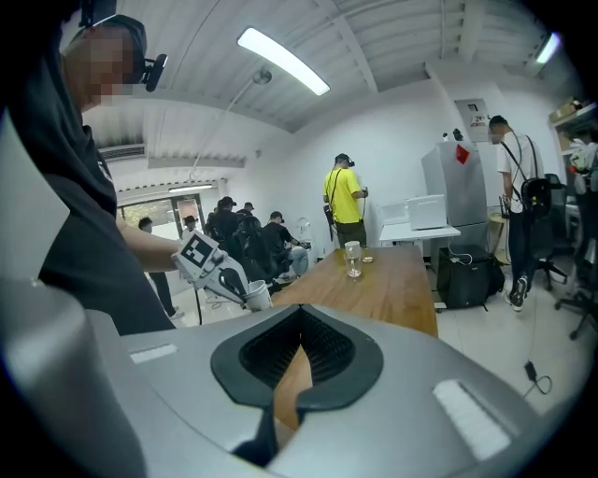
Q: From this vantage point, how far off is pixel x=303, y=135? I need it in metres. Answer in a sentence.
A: I'd estimate 2.35 m.
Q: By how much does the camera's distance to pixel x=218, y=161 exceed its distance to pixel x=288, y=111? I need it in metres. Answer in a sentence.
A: Pixel x=218, y=161 is 0.96 m farther back.
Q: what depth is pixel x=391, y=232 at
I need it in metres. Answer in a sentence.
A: I'd say 1.11 m.
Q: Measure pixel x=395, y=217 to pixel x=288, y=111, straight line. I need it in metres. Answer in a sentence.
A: My estimate is 2.43 m.
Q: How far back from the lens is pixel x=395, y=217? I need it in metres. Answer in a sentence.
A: The depth is 1.36 m.
